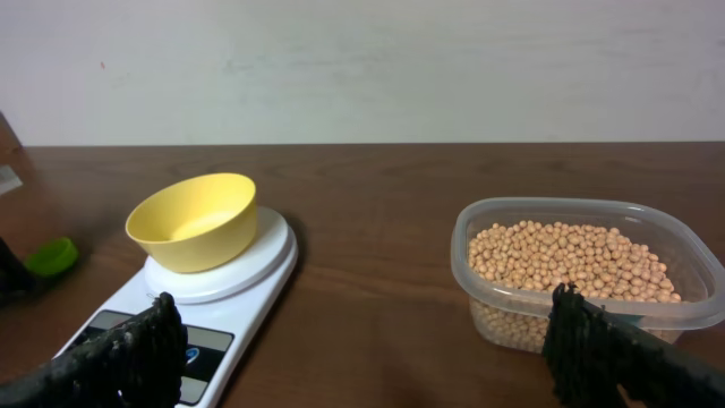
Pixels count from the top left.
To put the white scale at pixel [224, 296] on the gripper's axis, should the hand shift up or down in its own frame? Down
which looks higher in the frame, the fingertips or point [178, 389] The fingertips
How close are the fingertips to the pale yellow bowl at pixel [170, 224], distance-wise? Approximately 0.333 m
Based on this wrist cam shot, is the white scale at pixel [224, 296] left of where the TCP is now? Yes
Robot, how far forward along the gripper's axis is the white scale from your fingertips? Approximately 0.174 m
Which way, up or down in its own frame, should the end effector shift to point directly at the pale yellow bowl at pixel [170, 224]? Down
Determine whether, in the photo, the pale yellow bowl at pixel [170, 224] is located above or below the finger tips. Above
